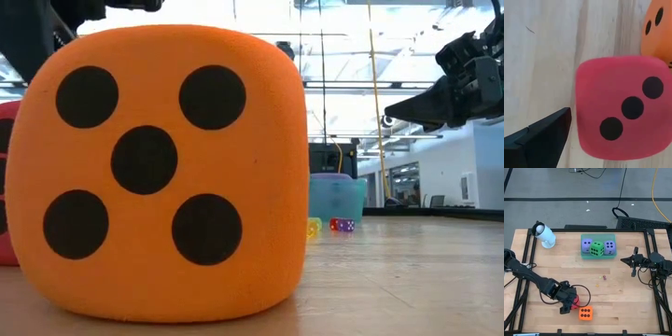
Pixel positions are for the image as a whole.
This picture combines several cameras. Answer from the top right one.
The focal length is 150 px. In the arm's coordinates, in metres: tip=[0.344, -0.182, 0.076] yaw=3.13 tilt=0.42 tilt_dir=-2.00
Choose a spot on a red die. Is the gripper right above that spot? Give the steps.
Red die: at (626, 105)
Where the gripper would land: (622, 111)
Error right in the picture ≈ 0.003 m
Error up in the picture ≈ 0.004 m
Picture right, in the arm's axes = (cos(yaw), sin(yaw)) = (cos(3.13), sin(3.13)) = (-1.000, 0.012)
Picture up, in the arm's axes = (-sin(yaw), cos(yaw)) = (-0.012, -1.000)
Move = error right * picture right + error up * picture up = 0.003 * (-1.000, 0.012) + 0.004 * (-0.012, -1.000) = (-0.003, -0.004) m
Goal = tip + move = (0.344, -0.182) + (-0.003, -0.004) = (0.341, -0.186) m
Length of the move = sqrt((-0.003)^2 + (-0.004)^2) = 0.005 m
Lined up (within 0.02 m)? 0.005 < 0.02, so yes
